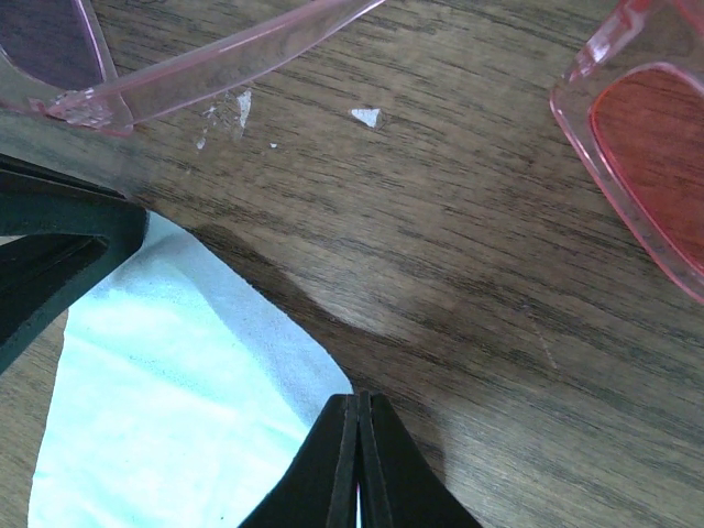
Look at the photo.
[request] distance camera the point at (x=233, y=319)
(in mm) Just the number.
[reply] 130
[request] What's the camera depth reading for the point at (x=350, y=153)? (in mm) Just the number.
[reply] 120
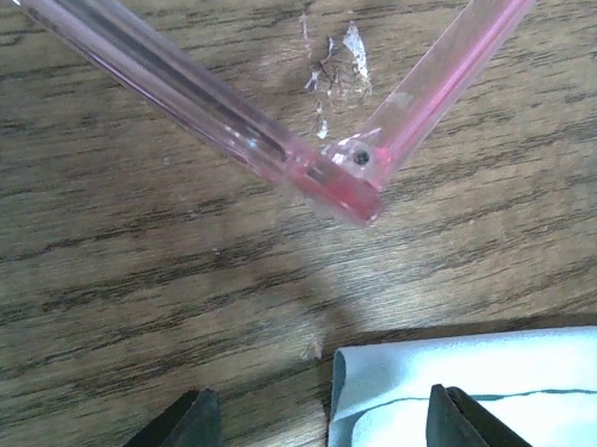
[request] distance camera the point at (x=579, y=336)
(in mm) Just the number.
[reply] 122
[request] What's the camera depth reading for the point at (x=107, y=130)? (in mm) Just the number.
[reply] 84
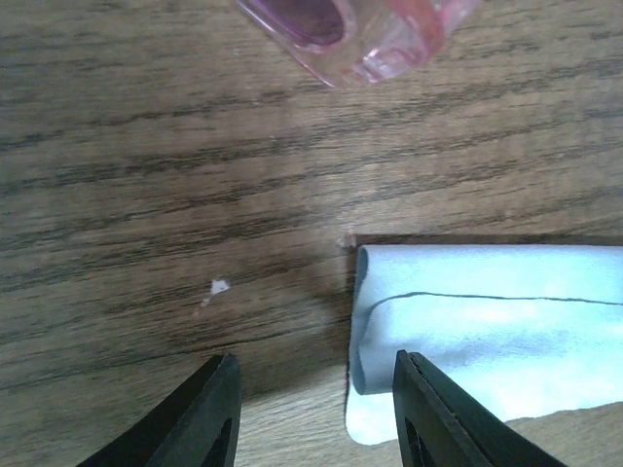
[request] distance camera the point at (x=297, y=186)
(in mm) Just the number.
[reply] 91
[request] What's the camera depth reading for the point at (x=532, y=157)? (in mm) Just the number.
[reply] 107
